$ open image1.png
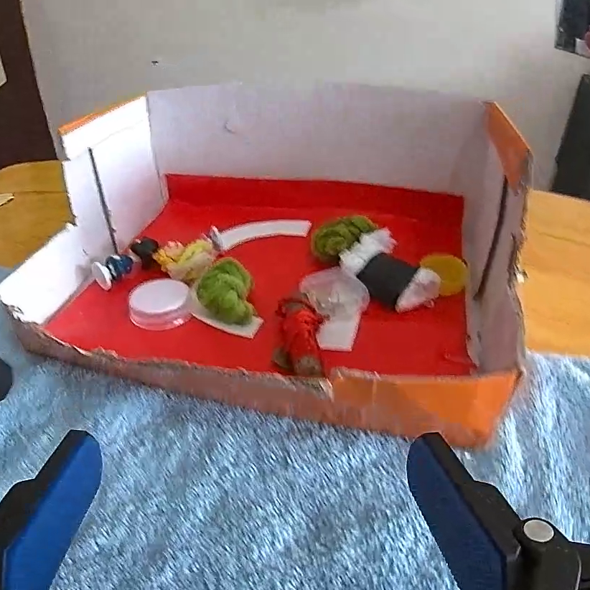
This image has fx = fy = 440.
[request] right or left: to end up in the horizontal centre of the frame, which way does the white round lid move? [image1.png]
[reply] right
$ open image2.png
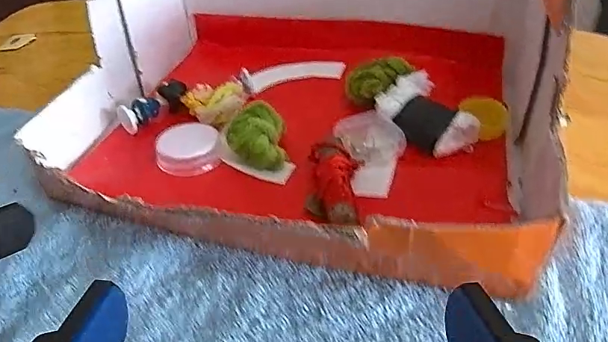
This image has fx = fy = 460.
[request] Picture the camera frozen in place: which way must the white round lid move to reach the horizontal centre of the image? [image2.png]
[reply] right
